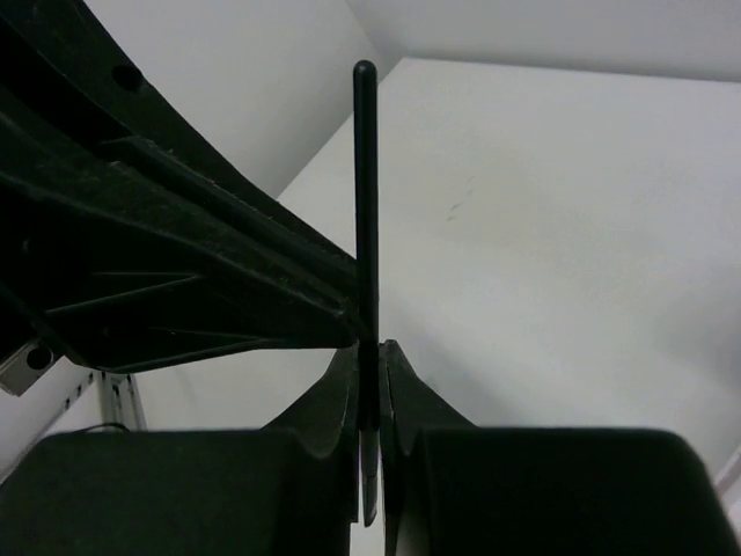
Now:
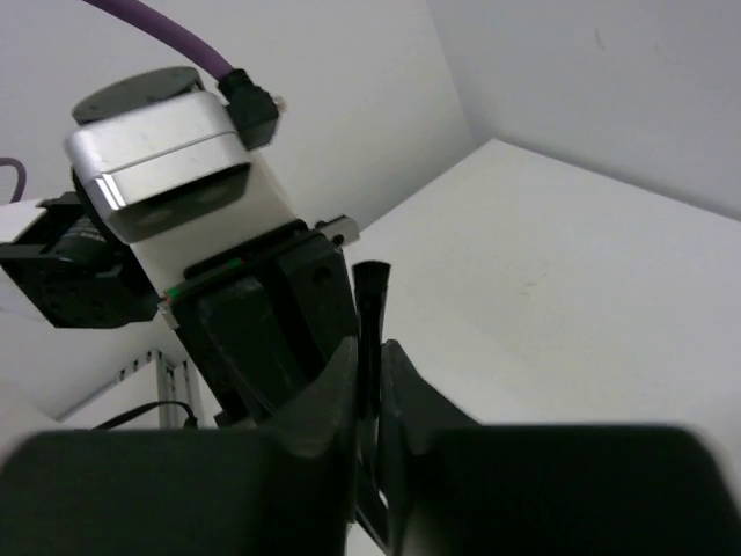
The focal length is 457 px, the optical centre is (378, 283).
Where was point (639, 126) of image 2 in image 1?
out of view
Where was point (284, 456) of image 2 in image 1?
on the gripper
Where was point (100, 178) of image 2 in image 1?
moved
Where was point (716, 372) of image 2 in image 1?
[666, 257]
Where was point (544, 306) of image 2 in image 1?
[474, 227]
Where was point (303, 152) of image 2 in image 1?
[197, 119]
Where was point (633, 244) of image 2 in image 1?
[561, 134]
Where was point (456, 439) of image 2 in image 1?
on the gripper
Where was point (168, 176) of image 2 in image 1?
moved
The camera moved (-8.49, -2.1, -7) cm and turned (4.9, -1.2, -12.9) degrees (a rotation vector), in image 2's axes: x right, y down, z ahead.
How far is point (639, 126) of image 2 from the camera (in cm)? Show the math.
Same point in image 1: out of view, so can't triangulate
Depth by eye: about 57.5 cm
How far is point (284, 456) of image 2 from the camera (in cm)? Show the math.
Same point in image 1: it moves with the camera, so can't triangulate
Depth by eye: about 4.1 cm
